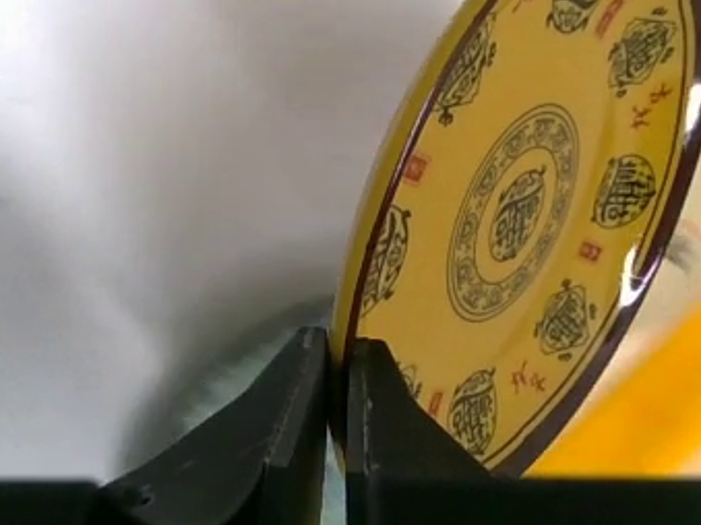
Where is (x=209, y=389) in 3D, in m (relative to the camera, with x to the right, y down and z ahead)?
(-0.048, 0.043, 0.280)

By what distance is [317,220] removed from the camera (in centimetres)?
28.6

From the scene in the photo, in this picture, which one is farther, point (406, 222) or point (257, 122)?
point (257, 122)

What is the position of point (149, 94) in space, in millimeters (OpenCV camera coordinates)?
(-59, -49, 238)

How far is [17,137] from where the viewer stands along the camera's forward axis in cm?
22.1

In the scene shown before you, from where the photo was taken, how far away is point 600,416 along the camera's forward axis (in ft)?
1.360

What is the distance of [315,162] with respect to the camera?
0.279 m

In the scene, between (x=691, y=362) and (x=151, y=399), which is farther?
(x=691, y=362)

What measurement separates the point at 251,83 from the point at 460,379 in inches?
4.63

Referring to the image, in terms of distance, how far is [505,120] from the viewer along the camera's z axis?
0.568ft

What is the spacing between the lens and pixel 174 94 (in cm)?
24.3

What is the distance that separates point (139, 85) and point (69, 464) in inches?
4.82

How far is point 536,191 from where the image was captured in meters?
0.196

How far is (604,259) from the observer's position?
226 mm

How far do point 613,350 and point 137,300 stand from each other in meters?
0.146

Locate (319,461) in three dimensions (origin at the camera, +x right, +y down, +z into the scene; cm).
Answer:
(-0.5, 2.9, 12.0)

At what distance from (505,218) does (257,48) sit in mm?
107

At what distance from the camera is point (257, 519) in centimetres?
6.7

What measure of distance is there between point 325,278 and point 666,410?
0.205 meters

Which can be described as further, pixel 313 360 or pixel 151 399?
pixel 151 399

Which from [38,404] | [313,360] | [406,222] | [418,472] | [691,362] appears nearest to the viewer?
[418,472]

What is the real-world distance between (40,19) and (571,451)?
0.312 m

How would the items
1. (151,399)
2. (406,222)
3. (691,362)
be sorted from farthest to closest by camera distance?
(691,362)
(151,399)
(406,222)
